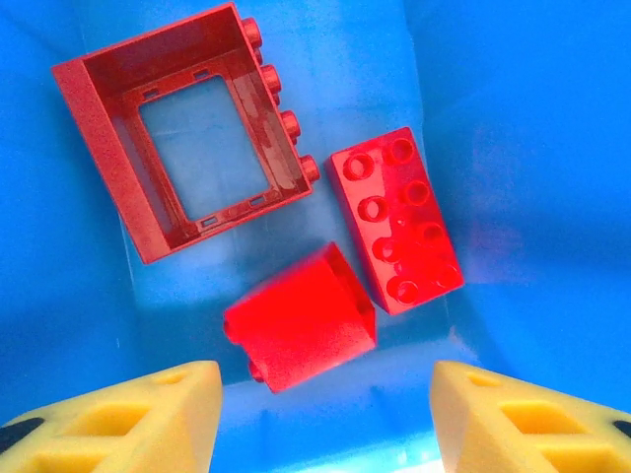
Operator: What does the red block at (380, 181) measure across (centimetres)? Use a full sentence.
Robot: A gripper closing on the red block at (380, 181) needs an opening of about 3.3 centimetres.
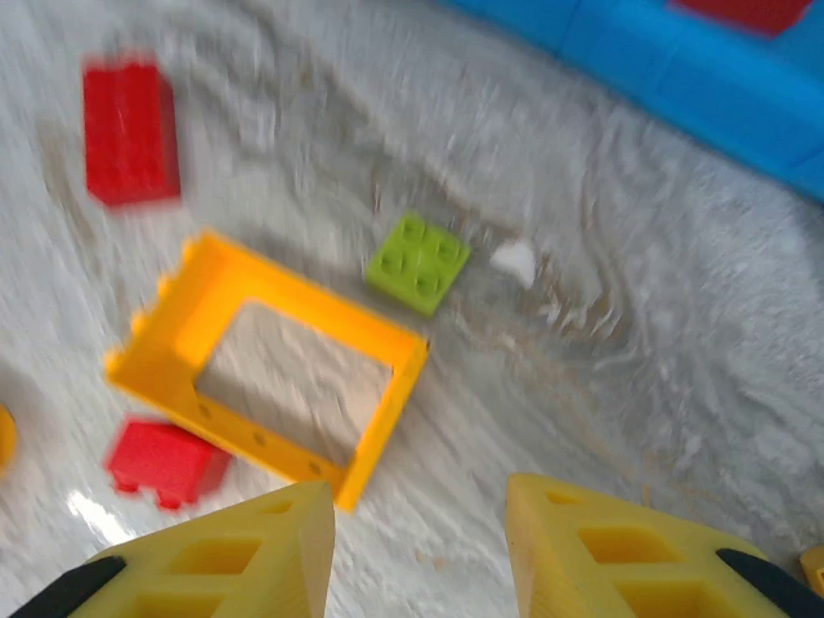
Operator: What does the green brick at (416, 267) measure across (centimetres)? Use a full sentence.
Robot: A gripper closing on the green brick at (416, 267) needs an opening of about 3.1 centimetres.
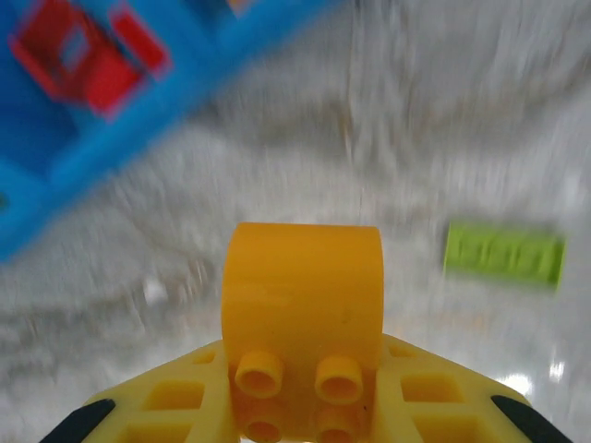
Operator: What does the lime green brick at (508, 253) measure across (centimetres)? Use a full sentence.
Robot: A gripper closing on the lime green brick at (508, 253) needs an opening of about 3.2 centimetres.
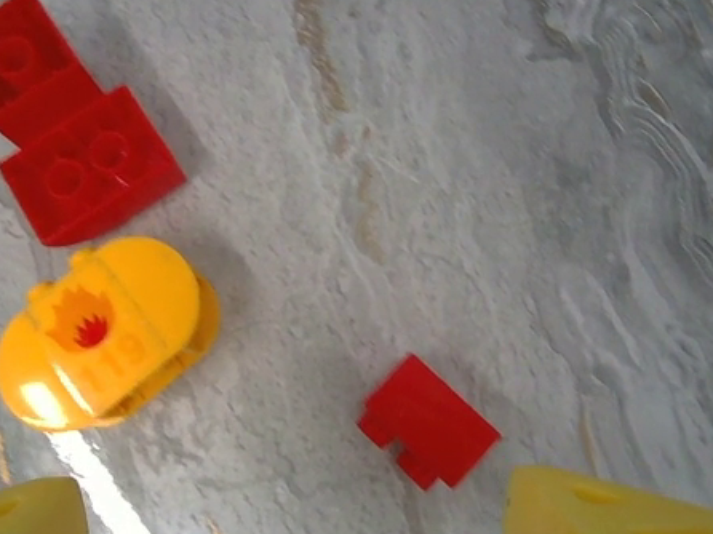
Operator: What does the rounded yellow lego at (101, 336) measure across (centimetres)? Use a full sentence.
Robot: A gripper closing on the rounded yellow lego at (101, 336) needs an opening of about 6.2 centimetres.
